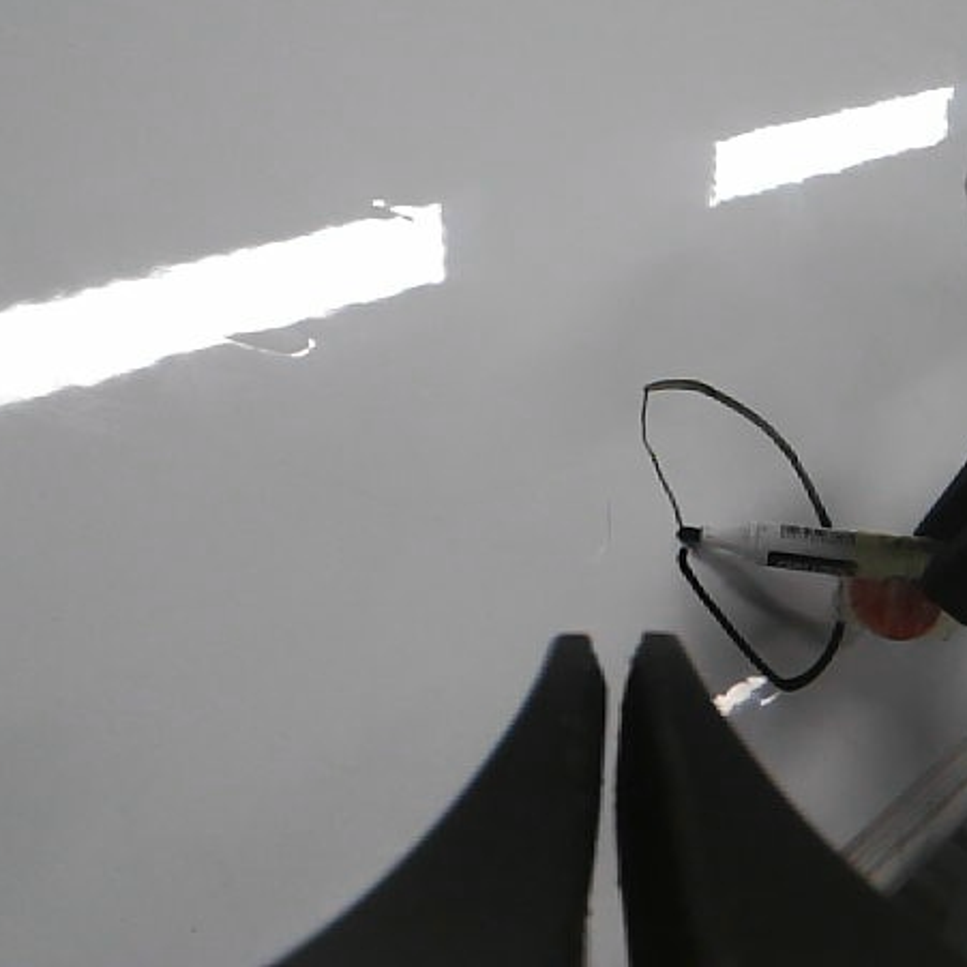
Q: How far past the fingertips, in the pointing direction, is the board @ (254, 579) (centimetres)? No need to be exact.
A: Still 15cm.
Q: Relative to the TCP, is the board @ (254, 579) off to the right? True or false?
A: false
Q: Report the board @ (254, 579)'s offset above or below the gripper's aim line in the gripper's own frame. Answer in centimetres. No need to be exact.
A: Go 7cm down.
